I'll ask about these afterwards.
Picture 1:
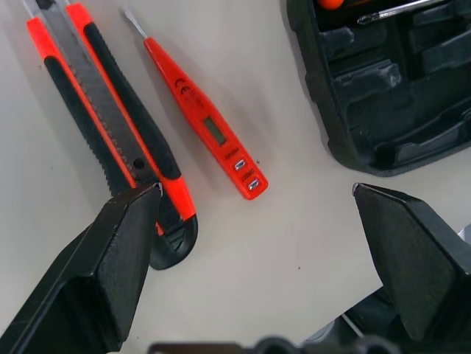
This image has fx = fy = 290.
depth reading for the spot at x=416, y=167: 182mm
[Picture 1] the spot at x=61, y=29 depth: 136mm
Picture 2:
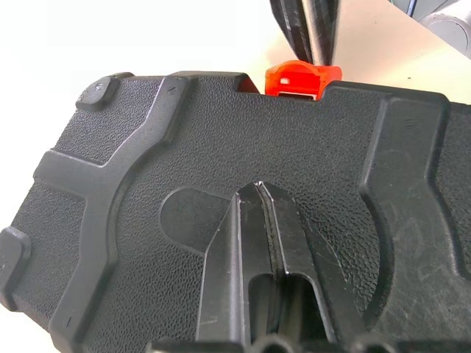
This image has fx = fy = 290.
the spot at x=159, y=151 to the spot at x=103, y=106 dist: 57mm
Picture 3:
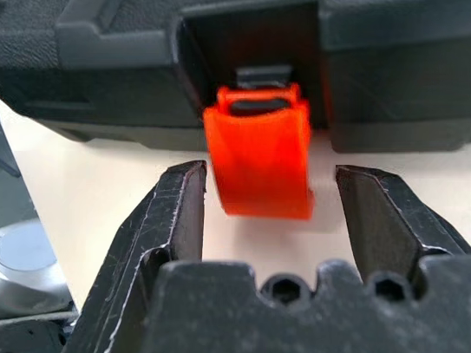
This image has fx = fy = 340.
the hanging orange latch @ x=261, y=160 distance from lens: 95mm
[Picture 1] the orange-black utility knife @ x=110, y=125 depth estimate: 143mm
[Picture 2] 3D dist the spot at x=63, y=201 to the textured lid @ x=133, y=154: 50mm
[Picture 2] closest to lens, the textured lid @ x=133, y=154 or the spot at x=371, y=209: the spot at x=371, y=209
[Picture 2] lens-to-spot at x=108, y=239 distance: 123mm
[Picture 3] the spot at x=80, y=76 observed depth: 103mm
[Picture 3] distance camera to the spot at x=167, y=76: 92mm
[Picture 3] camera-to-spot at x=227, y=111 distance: 95mm
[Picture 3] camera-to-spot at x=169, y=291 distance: 58mm
